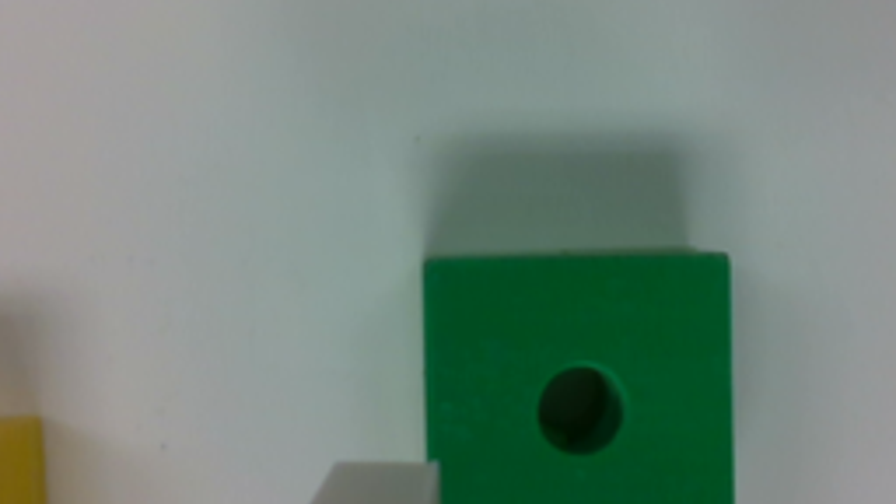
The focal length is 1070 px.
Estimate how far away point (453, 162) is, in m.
0.220
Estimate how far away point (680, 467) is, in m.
0.195
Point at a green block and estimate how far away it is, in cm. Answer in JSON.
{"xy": [579, 372], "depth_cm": 20.4}
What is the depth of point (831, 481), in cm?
22.6
